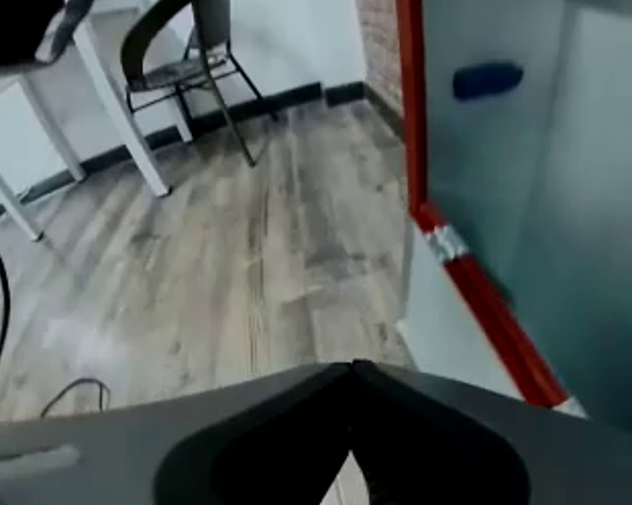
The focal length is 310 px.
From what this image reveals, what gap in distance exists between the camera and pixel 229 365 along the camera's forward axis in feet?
1.944

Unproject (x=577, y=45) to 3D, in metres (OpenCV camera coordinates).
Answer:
(0.244, -0.191, 0.187)

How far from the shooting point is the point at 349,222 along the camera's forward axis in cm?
77.6

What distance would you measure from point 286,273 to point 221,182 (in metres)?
0.577

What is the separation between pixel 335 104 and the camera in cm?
137.5

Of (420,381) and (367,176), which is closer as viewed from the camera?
(420,381)

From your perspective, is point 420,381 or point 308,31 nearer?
point 420,381

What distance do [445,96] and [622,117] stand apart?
0.546 feet

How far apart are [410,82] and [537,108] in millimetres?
167

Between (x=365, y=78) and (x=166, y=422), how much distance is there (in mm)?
1486

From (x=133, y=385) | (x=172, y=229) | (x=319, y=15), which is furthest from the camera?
(x=319, y=15)

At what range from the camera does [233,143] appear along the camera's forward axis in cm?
134.4

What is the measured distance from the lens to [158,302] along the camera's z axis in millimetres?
759

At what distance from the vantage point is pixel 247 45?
1242 mm

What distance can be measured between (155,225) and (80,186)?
0.998 meters

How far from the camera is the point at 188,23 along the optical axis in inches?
45.75

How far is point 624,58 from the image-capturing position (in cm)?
14.8

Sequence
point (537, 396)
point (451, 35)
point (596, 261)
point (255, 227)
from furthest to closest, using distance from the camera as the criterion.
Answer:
1. point (255, 227)
2. point (596, 261)
3. point (451, 35)
4. point (537, 396)

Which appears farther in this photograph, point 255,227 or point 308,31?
point 308,31

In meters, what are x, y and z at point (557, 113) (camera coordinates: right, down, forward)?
(0.258, -0.146, 0.248)

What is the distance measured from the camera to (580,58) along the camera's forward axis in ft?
0.629

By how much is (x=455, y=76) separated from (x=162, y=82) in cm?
107.2

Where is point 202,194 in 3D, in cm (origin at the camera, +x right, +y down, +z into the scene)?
(-41.2, -20.4, 108.1)
